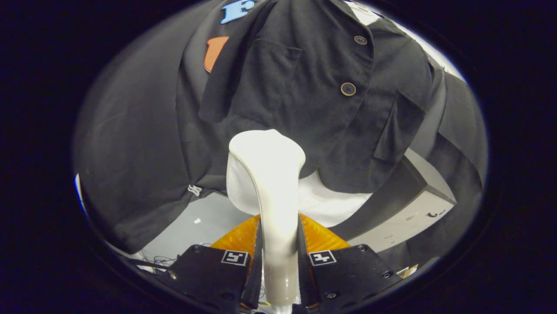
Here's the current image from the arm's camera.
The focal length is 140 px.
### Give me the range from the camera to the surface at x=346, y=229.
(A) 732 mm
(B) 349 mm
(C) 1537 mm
B

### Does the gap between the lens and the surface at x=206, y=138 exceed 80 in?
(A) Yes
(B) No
B

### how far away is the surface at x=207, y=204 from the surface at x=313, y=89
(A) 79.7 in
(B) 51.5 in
B

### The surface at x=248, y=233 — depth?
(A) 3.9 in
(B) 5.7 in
A

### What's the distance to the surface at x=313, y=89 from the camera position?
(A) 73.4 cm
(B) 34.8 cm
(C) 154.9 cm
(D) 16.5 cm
D

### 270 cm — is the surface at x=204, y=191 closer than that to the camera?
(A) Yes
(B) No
A

